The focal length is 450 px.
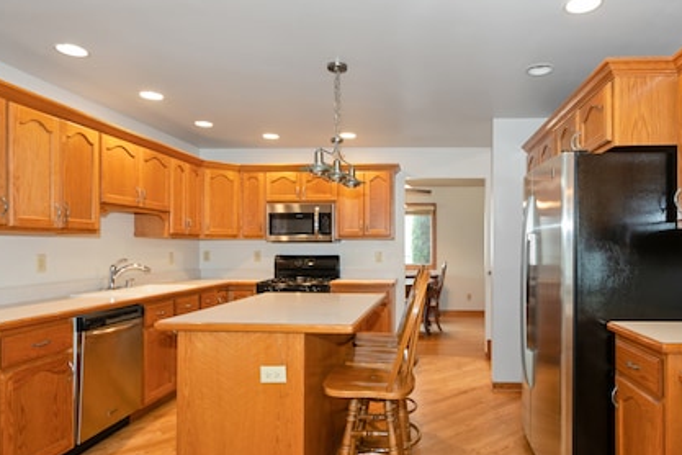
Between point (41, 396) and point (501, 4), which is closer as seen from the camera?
point (501, 4)

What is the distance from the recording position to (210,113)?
401 cm

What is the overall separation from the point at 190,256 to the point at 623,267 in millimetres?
4333

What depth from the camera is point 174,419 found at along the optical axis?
3385mm

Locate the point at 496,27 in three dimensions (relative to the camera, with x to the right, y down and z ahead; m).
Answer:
(0.80, -1.01, 2.22)

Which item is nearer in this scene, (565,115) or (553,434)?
(553,434)

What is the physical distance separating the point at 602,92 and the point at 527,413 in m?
1.85

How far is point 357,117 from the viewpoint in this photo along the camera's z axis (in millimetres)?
3899

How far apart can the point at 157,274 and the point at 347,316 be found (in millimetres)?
3009

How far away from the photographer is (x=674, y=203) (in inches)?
75.0

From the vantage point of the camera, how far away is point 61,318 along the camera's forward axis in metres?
2.68

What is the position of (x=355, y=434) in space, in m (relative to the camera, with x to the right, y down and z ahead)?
(0.08, 1.00, 2.11)

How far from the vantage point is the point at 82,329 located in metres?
2.78

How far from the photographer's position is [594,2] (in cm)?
194

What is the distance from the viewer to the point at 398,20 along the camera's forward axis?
221 cm

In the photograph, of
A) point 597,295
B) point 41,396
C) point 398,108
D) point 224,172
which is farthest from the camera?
point 224,172

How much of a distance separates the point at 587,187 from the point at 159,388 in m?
3.27

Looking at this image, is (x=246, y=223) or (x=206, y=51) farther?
(x=246, y=223)

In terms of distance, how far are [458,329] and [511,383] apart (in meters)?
2.81

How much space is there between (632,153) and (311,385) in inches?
74.2

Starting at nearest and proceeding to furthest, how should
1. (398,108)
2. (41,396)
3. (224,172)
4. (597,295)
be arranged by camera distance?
(597,295) < (41,396) < (398,108) < (224,172)

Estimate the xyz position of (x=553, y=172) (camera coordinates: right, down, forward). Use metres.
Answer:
(1.08, -0.28, 2.15)

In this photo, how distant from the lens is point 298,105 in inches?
143
